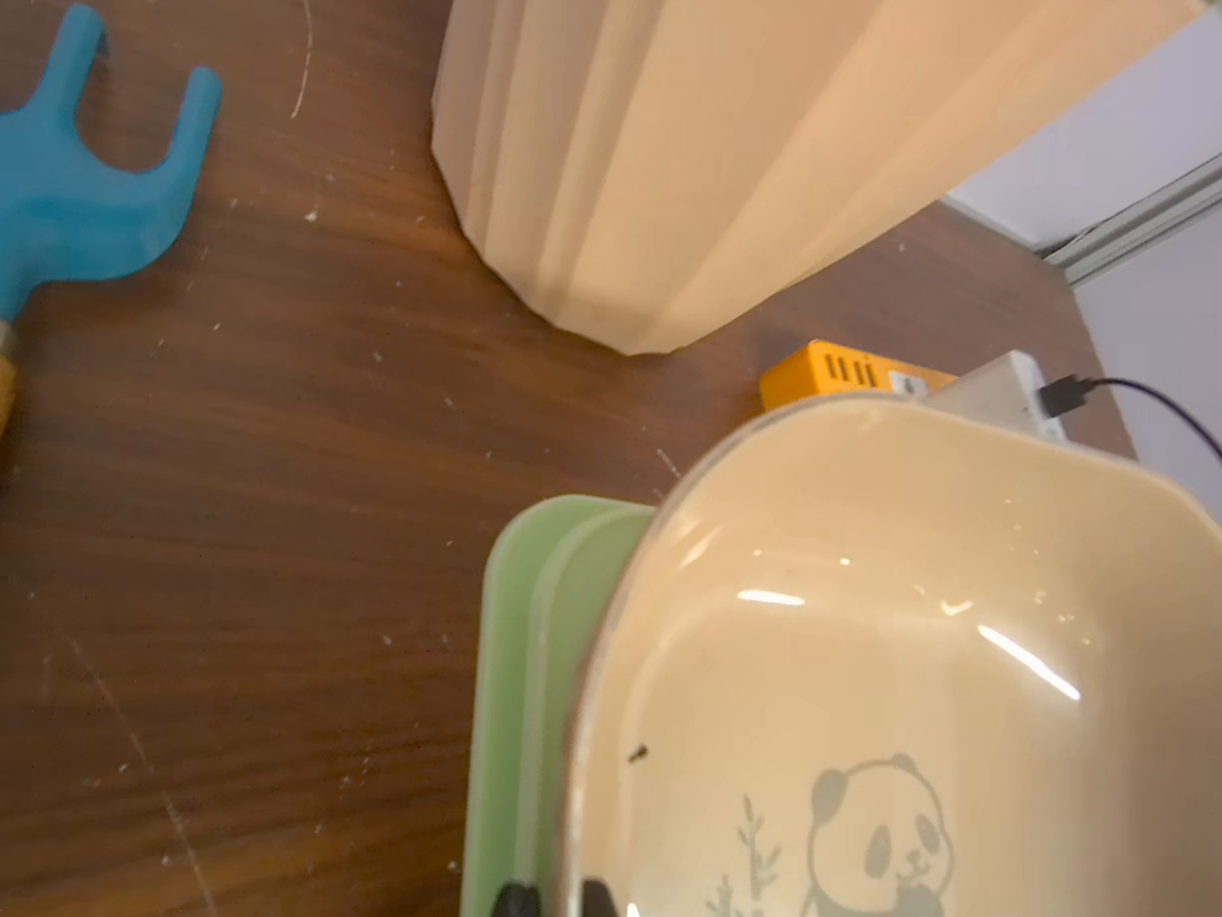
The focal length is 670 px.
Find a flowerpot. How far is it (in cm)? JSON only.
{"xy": [745, 54], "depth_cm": 16.1}
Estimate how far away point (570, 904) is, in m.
0.075
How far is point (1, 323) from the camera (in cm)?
15.7
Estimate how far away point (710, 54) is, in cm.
16.4
